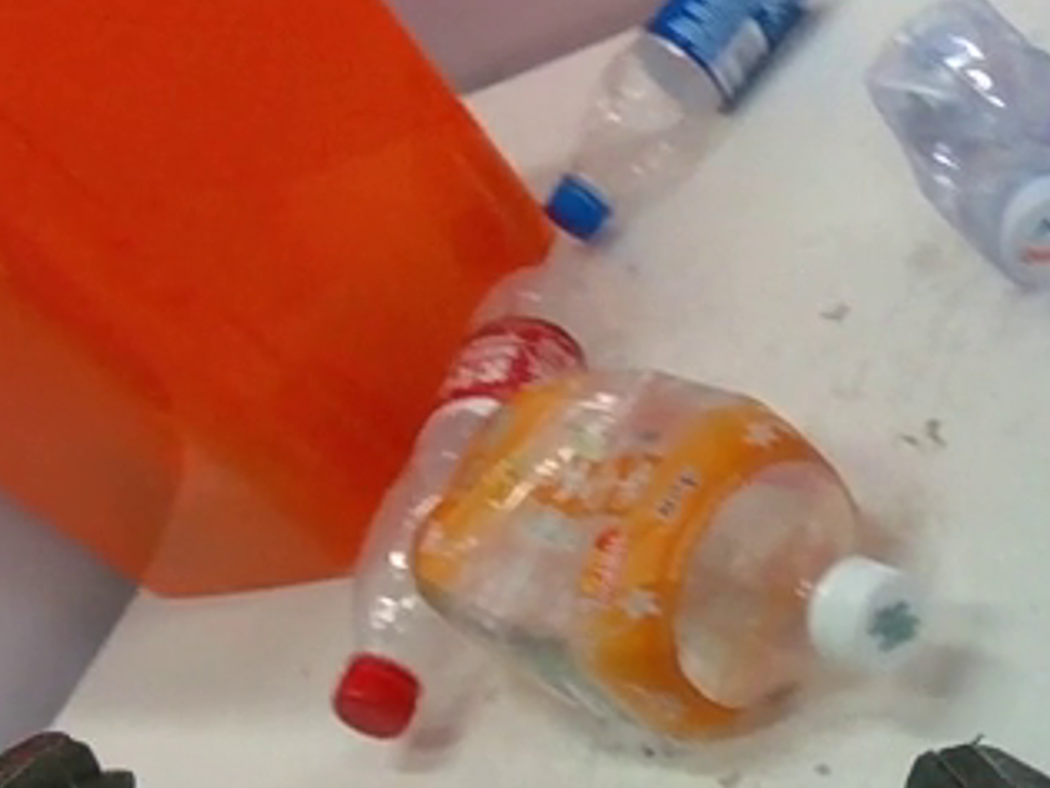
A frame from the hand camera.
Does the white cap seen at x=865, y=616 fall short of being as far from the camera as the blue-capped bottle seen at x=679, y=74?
yes

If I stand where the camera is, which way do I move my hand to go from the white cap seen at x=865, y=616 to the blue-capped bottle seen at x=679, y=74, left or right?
left

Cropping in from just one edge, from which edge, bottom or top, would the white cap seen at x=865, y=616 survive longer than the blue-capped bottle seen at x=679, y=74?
top

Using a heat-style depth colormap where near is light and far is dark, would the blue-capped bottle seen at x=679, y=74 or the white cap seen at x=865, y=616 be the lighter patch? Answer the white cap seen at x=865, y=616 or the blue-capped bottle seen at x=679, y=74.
the white cap

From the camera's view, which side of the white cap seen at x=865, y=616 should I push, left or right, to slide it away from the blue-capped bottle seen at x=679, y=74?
left

